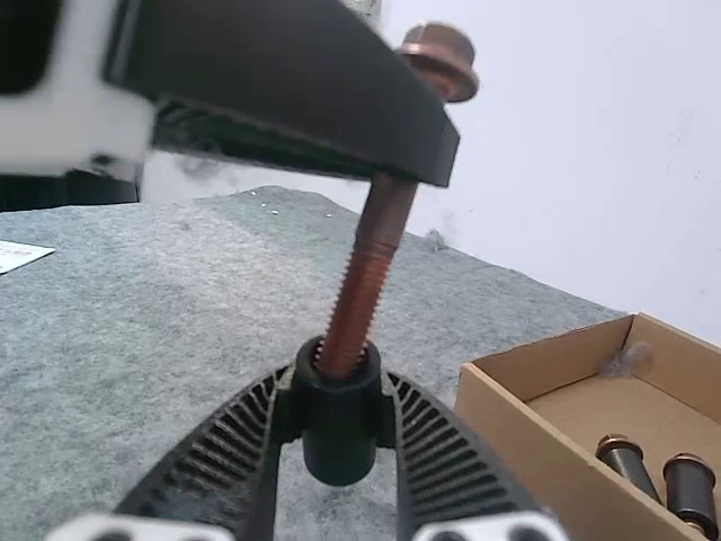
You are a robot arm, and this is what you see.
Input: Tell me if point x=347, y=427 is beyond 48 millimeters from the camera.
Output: Yes.
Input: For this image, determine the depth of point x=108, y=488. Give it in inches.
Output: 8.2 inches.
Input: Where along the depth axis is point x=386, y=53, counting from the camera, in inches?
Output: 2.9 inches.
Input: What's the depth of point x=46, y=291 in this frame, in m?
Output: 0.363 meters.
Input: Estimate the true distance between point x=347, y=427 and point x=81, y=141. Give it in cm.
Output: 8.5 centimeters.
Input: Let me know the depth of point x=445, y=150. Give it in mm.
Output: 96 millimeters.
